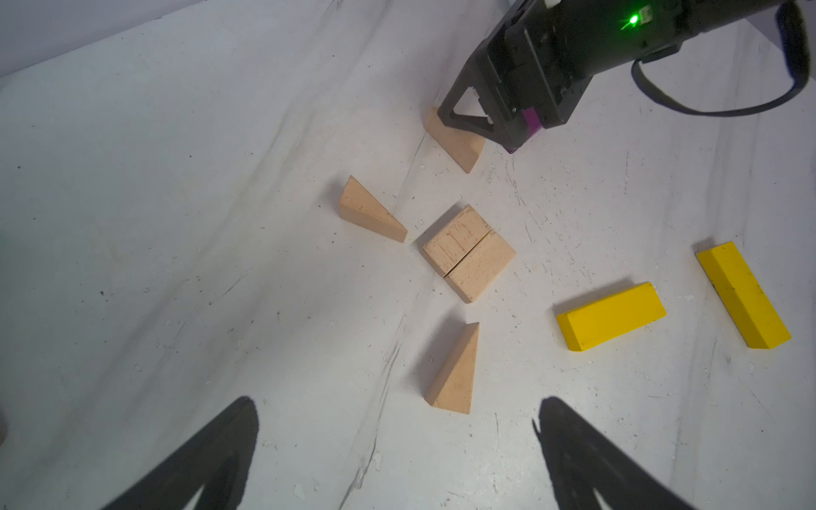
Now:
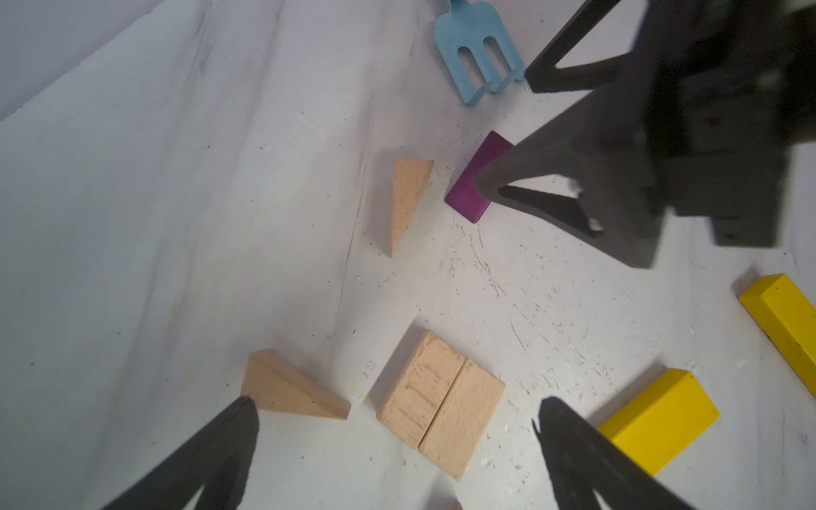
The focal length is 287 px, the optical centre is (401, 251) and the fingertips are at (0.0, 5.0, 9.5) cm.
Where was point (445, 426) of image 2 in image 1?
[469, 265]
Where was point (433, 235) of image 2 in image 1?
[480, 153]
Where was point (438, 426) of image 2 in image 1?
[465, 263]
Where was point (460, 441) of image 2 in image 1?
[478, 277]
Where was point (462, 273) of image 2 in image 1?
[496, 182]
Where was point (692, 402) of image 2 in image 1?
[647, 300]
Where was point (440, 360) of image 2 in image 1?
[473, 224]
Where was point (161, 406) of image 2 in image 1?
[272, 206]
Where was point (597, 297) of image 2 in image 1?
[591, 225]
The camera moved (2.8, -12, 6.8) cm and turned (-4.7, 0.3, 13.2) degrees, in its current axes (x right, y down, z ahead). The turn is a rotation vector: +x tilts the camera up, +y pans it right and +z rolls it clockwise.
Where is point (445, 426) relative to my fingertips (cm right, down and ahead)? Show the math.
Same point in image 1: (469, 265)
Lens distortion: small
With the camera's turn undone = (469, 265) rotated by (4.7, -0.3, -13.2) degrees = (466, 226)
Shift in y = 226 - 426 = -200 px
Pixels from centre = 226 - 251 = -25 px
Depth = (focal length * move down - pixels from centre * move ahead) / shift = (287 * (-12) - (-25) * 6.8) / (-200) = (-3444 - (-170)) / (-200) = -3274 / (-200) = 16.4 cm
Right of the camera ~ 2.5 cm
Down from the camera ~ 9.4 cm
From the fingertips = (right, down, depth) - fingertips = (2.5, 9.4, 16.4) - (0.0, 5.0, 9.5) = (2.5, 4.4, 6.9) cm
Between the fingers? no
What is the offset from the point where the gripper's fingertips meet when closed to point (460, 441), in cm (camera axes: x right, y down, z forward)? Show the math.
Same point in image 1: (478, 277)
Lens distortion: small
With the camera's turn undone = (478, 277) rotated by (4.7, -0.3, -13.2) degrees = (477, 236)
Shift in y = 236 - 441 = -205 px
Pixels from centre = 236 - 251 = -15 px
Depth = (focal length * move down - pixels from centre * move ahead) / shift = (287 * (-12) - (-15) * 6.8) / (-205) = (-3444 - (-102)) / (-205) = -3342 / (-205) = 16.3 cm
Right of the camera ~ 3.4 cm
Down from the camera ~ 10.2 cm
From the fingertips = (right, down, depth) - fingertips = (3.4, 10.2, 16.3) - (0.0, 5.0, 9.5) = (3.4, 5.2, 6.8) cm
Between the fingers? no
